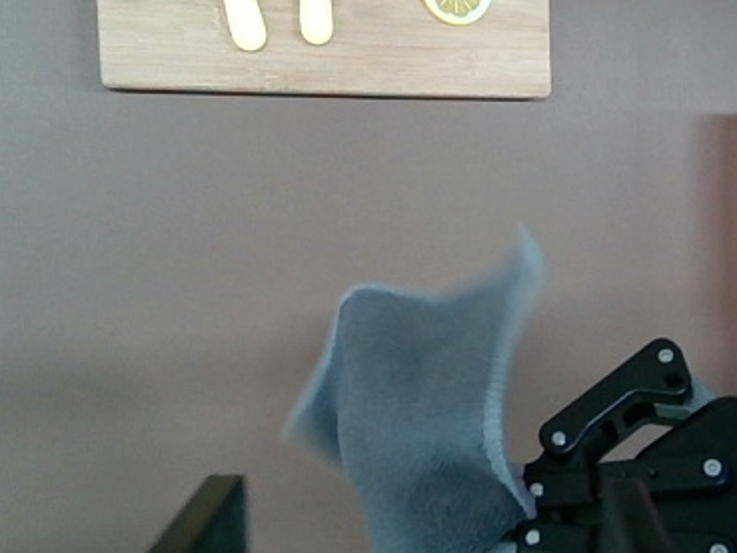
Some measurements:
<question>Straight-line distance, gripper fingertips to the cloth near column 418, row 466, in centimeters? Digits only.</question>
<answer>5.4</answer>
